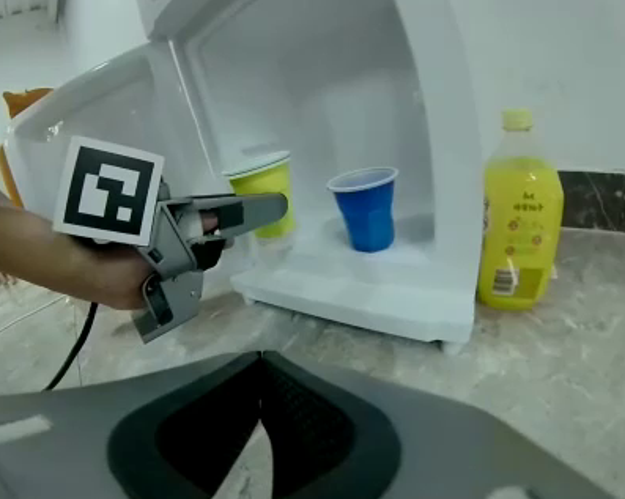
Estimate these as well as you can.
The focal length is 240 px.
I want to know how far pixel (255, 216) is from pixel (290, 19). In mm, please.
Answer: about 258 millimeters
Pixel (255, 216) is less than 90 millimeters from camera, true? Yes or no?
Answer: no
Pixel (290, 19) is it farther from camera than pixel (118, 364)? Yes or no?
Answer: no
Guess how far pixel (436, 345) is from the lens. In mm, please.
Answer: about 229 millimeters
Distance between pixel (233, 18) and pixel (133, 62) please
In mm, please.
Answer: about 148 millimeters
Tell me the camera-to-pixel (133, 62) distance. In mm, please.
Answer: about 200 millimeters
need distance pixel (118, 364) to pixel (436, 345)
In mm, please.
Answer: about 412 millimeters
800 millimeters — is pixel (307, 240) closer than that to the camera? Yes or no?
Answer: yes
